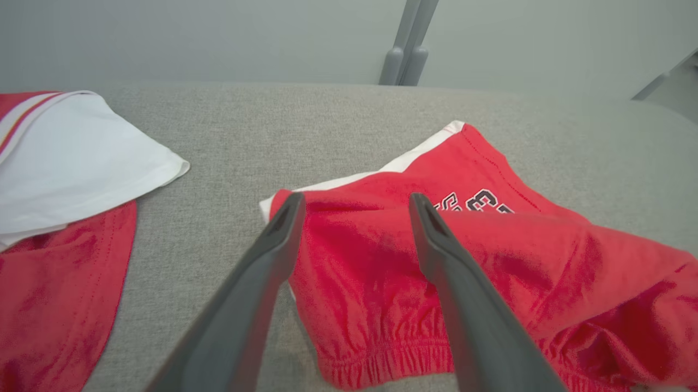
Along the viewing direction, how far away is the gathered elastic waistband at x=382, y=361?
13.9 cm.
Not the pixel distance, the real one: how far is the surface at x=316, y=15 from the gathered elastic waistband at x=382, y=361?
54.8 cm.
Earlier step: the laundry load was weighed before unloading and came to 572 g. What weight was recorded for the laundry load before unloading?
The laundry load was recorded at 572 g.
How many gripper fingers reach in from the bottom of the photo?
Two gripper fingers reach in from the bottom.
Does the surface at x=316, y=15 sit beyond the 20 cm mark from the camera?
Yes.
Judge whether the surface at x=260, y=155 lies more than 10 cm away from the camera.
Yes.
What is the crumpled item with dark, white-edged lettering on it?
It is a piece of clothing with printed lettering.
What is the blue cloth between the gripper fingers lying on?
The cloth is red, on a grey surface.
